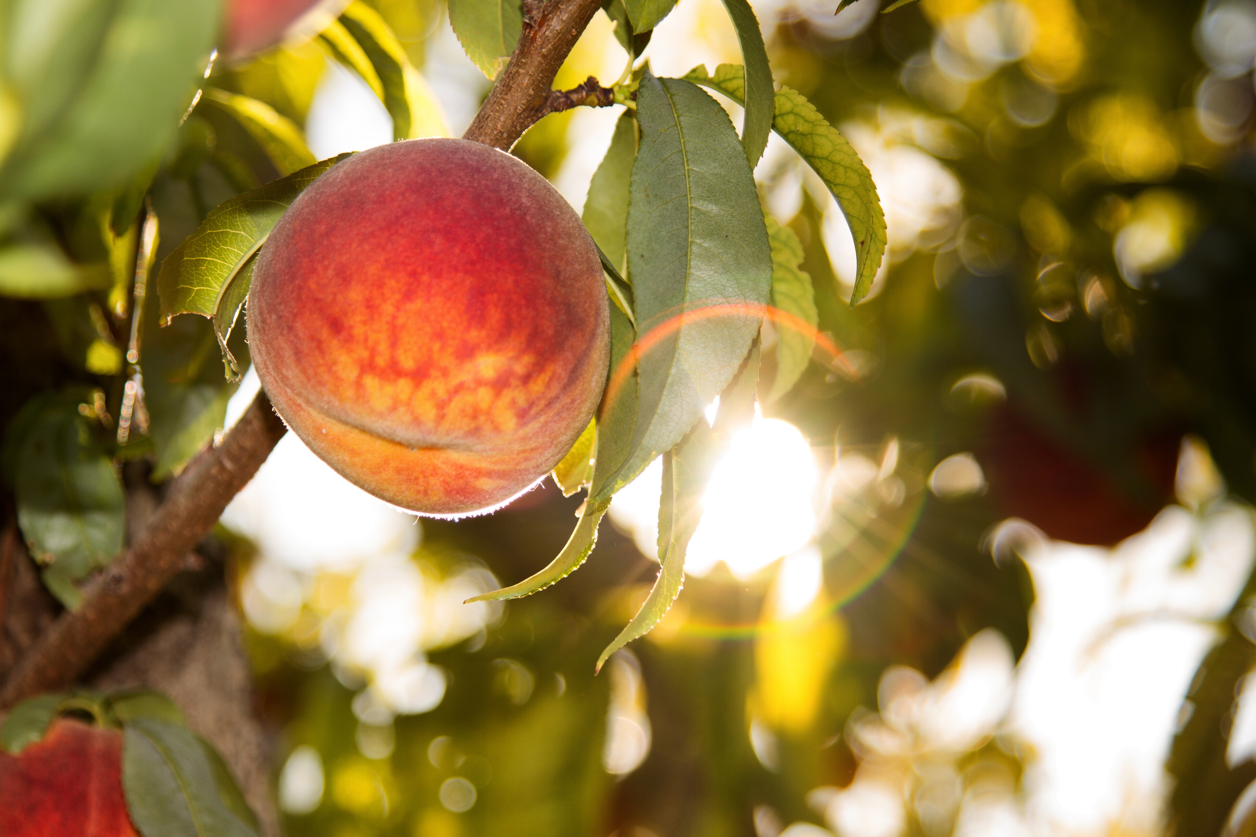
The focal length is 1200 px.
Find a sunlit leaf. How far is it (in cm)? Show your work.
Pixel: (687, 264)
Edge pixels: (668, 449), (698, 91)
Apparent span = √((698 - 668)² + (449 - 91)²) = 359 px
True span ≈ 7.0 cm
Distance = focal length · true span / apparent span = 1200 · 7.0 / 359 = 23.4 cm
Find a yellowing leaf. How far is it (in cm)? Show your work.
Pixel: (823, 162)
Edge pixels: (735, 64), (883, 255)
Apparent span = √((883 - 735)² + (255 - 64)²) = 242 px
True span ≈ 5.3 cm
Distance = focal length · true span / apparent span = 1200 · 5.3 / 242 = 26.3 cm
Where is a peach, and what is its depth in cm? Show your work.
Pixel: (432, 324)
Edge pixels: (357, 155), (508, 498)
Apparent span = √((508 - 357)² + (498 - 155)²) = 375 px
True span ≈ 7.2 cm
Distance = focal length · true span / apparent span = 1200 · 7.2 / 375 = 23.0 cm
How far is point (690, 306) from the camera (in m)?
0.232
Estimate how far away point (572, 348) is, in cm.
23.2
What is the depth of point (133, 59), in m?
0.142
